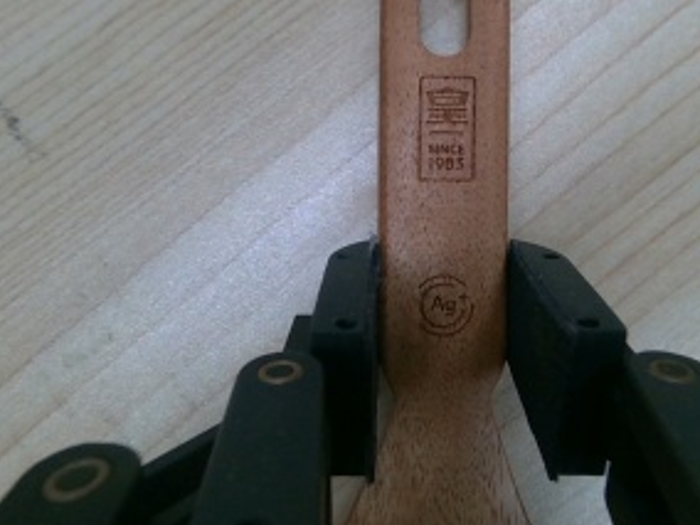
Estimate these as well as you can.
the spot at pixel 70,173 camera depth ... 12 cm
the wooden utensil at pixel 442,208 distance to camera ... 9 cm
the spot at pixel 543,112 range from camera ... 11 cm
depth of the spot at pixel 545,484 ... 11 cm
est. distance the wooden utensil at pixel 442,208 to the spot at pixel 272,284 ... 4 cm
